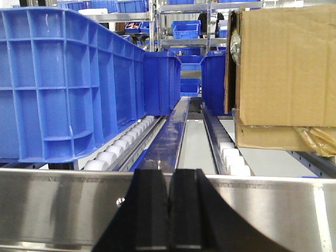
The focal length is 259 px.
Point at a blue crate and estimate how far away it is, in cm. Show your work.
Pixel: (63, 84)
Opposite edges: (72, 11), (72, 160)
Size in the image = 160 − 11 = 149 px
Physical size ≈ 15.9 cm
Distance from the camera = focal length × physical size ÷ size in the image = 259 × 15.9 ÷ 149 = 27.6 cm
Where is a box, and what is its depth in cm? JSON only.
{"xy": [283, 67], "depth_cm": 34.4}
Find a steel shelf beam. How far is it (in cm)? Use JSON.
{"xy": [57, 205], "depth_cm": 21.8}
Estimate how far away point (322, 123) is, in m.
0.342
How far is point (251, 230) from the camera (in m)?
0.073
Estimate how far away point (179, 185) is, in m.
0.101
